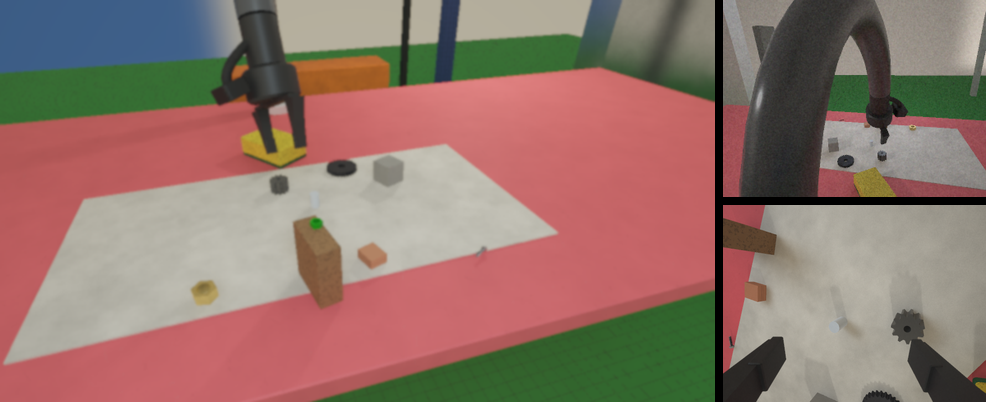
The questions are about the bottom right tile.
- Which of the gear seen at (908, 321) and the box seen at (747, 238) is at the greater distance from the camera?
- The box lies farther out.
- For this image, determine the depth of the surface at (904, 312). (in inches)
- It's about 6 in away.
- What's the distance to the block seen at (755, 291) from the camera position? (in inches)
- Maybe 9 in.
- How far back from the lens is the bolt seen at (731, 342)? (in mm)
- The bolt seen at (731, 342) sits about 288 mm away.
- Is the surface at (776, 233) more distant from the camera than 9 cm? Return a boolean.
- True
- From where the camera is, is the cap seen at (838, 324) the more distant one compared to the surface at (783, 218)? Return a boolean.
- False
